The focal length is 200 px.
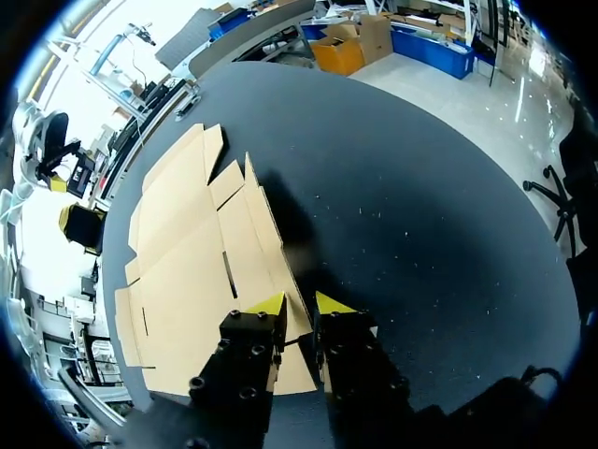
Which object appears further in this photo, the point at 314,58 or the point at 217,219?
the point at 314,58

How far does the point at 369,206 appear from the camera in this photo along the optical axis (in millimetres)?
134

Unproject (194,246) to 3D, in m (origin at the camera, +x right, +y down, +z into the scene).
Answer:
(-0.112, 0.022, 0.186)

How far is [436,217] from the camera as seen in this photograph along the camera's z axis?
0.11 m

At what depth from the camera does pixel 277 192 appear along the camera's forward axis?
0.17 m

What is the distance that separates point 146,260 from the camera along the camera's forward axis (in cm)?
22.3

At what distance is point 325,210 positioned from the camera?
145 mm

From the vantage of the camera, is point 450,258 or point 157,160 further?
point 157,160

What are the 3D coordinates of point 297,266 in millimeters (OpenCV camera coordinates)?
(-3, 29, 140)

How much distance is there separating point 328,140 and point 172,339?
10.58 inches

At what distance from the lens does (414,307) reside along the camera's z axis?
0.332 ft

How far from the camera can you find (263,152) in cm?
19.2

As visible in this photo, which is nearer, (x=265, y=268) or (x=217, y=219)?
(x=265, y=268)

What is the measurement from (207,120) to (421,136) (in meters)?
0.32

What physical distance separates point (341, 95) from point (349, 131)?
62 mm

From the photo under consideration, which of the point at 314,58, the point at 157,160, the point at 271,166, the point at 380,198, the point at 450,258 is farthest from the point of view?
the point at 314,58

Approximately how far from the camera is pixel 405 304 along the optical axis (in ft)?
0.34

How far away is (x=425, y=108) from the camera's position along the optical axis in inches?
36.74

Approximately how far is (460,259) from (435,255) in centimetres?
1.9

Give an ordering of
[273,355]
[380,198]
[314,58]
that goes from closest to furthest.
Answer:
[273,355] < [380,198] < [314,58]

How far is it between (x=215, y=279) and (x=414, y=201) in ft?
0.57

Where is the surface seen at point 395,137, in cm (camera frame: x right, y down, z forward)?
(8.1, -7.5, 14.3)

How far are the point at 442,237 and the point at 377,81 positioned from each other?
1.60m
